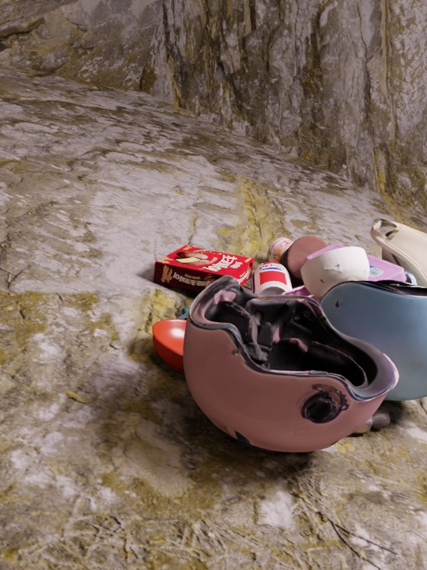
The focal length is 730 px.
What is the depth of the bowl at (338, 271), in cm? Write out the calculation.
Endpoints: (302, 280), (367, 255)
Actual span ≈ 10.5 cm
Span in the image = √((367 - 302)² + (280 - 255)²) = 70 px
Distance = focal length · actual span / span in the image = 730 · 10.5 / 70 = 109.5 cm
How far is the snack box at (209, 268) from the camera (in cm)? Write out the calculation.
Endpoints: (154, 262), (249, 279)
Actual span ≈ 16.8 cm
Span in the image = √((249 - 154)² + (279 - 262)²) = 97 px
Distance = focal length · actual span / span in the image = 730 · 16.8 / 97 = 126.4 cm
